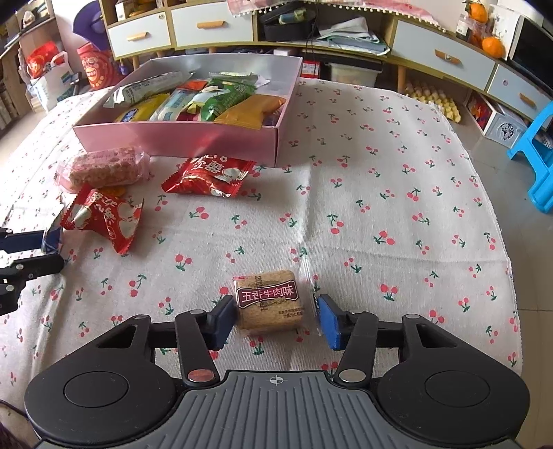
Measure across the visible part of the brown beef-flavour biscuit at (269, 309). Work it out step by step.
Actual size ≈ 3.5 cm
Endpoints: (264, 272), (272, 331)
Size in pixels = √((272 - 264)² + (331 - 272)²) = 60 px
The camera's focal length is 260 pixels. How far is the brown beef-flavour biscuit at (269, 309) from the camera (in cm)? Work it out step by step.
Distance from the camera = focal length × actual size / size in pixels = 260 × 3.5 / 60 = 15.2 cm
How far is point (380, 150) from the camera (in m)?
0.249
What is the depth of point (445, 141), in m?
0.256
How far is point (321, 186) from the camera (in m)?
0.217
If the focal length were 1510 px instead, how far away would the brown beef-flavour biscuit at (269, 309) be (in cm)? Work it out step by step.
Distance from the camera = focal length × actual size / size in pixels = 1510 × 3.5 / 60 = 88.1 cm
